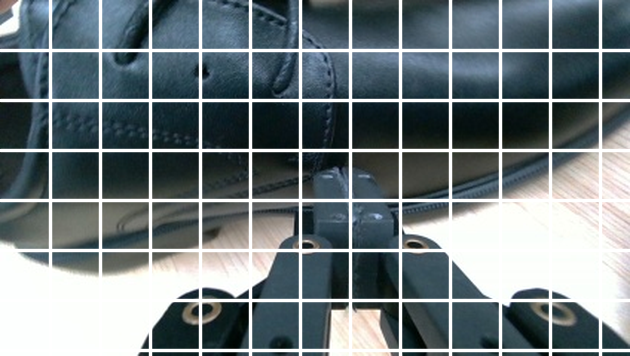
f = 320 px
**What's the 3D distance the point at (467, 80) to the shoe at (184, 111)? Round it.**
Around 8 centimetres.

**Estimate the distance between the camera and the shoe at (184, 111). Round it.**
Around 8 centimetres.

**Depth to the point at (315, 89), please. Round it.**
Around 9 centimetres.

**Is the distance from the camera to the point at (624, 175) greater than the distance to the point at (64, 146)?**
Yep.

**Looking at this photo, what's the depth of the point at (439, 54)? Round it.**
Around 10 centimetres.

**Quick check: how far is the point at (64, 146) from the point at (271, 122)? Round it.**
Around 5 centimetres.

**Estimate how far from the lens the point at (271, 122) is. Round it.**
Around 9 centimetres.

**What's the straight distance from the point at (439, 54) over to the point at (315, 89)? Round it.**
Around 4 centimetres.

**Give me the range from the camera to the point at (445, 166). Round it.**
Around 11 centimetres.

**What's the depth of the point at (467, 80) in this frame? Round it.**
Around 10 centimetres.

